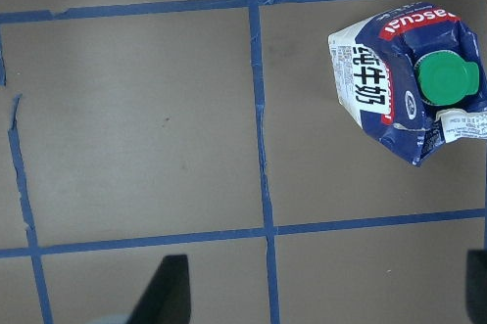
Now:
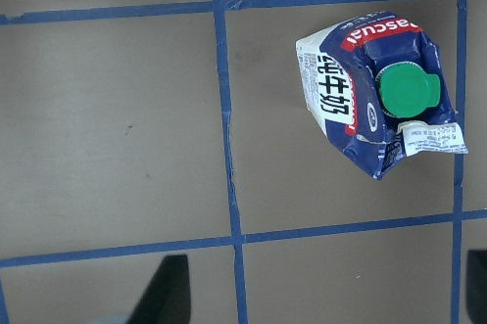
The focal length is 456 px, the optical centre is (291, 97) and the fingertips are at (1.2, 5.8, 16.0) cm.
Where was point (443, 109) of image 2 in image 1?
[482, 96]
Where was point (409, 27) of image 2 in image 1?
[447, 17]
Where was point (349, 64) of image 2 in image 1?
[387, 53]
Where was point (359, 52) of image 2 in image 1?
[397, 41]
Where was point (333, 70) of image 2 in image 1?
[369, 61]
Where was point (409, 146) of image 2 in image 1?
[448, 133]
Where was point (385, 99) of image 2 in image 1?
[424, 87]
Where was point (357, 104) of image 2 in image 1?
[394, 93]
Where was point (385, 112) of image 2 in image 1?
[423, 99]
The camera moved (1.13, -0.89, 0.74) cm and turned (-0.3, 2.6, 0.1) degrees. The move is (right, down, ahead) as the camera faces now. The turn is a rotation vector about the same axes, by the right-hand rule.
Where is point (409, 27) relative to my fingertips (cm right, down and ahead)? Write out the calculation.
In image 1: (447, 17)
Lens distortion: small
With the camera's turn undone = (447, 17) rotated by (0.3, -2.6, -0.1) degrees = (424, 15)
Shift in x = 424 - 409 = 15 px
Pixels from centre = 424 - 291 = 133 px
Depth = (focal length * move right - pixels from centre * move ahead) / shift = (456 * 1.13 - 133 * 0.74) / 15 = (515.28 - 98.42) / 15 = 416.86 / 15 = 27.8 cm
Right of the camera = (x - centre x) * depth / focal length = (409 - 291) * 27.8 / 456 = 7.2 cm
Down from the camera = (y - centre y) * depth / focal length = (27 - 97) * 27.8 / 456 = -4.3 cm
From the fingertips = (right, down, depth) - fingertips = (7.2, -4.3, 27.8) - (1.2, 5.8, 16.0) = (6.0, -10.1, 11.8) cm
Would closing now pinch that exact spot? no
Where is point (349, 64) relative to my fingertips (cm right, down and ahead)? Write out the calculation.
In image 1: (387, 53)
Lens distortion: small
With the camera's turn undone = (387, 53) rotated by (0.3, -2.6, -0.1) degrees = (366, 51)
Shift in x = 366 - 349 = 17 px
Pixels from centre = 366 - 291 = 75 px
Depth = (focal length * move right - pixels from centre * move ahead) / shift = (456 * 1.13 - 75 * 0.74) / 17 = (515.28 - 55.5) / 17 = 459.78 / 17 = 27.0 cm
Right of the camera = (x - centre x) * depth / focal length = (349 - 291) * 27.0 / 456 = 3.4 cm
Down from the camera = (y - centre y) * depth / focal length = (64 - 97) * 27.0 / 456 = -2.0 cm
From the fingertips = (right, down, depth) - fingertips = (3.4, -2.0, 27.0) - (1.2, 5.8, 16.0) = (2.2, -7.8, 11.0) cm
Would closing now pinch that exact spot? no
